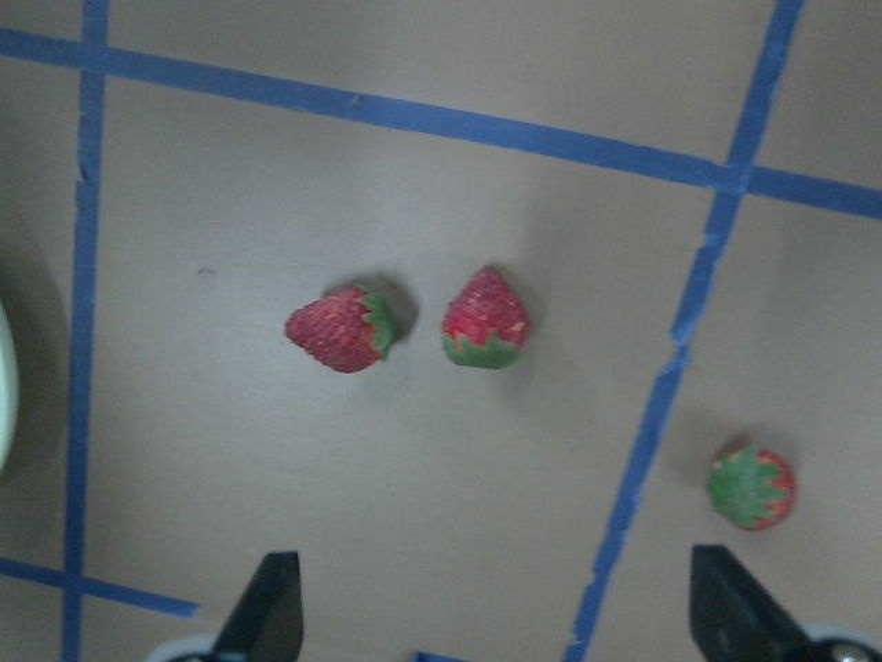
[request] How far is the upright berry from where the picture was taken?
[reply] 8.7 inches
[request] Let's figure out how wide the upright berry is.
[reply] 1.1 inches
